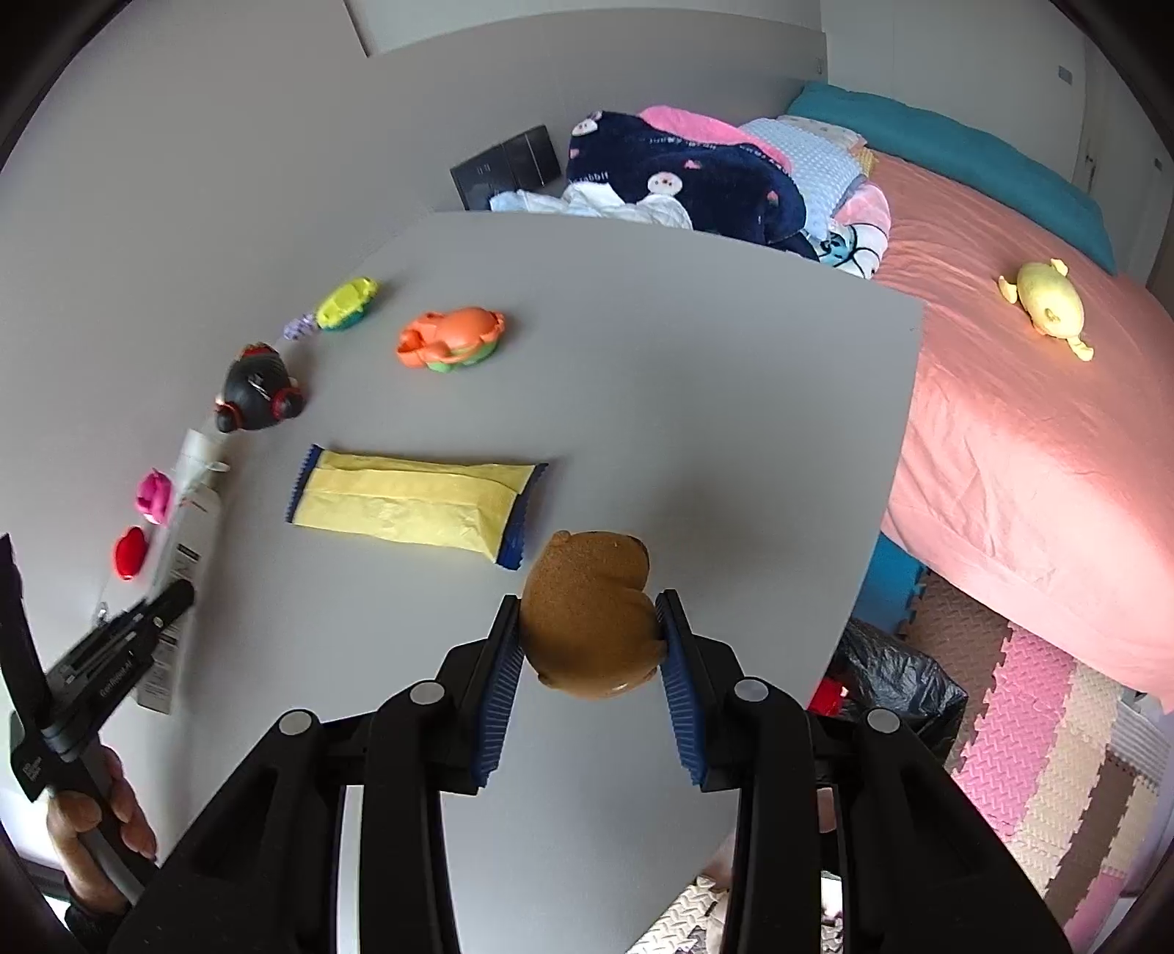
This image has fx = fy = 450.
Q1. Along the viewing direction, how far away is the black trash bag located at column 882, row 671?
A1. 56.5cm

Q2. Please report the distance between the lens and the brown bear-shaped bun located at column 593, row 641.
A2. 10.3cm

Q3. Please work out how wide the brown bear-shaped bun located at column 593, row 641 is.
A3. 3.3cm

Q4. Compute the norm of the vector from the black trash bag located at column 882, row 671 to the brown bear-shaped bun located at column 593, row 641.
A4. 69.8cm

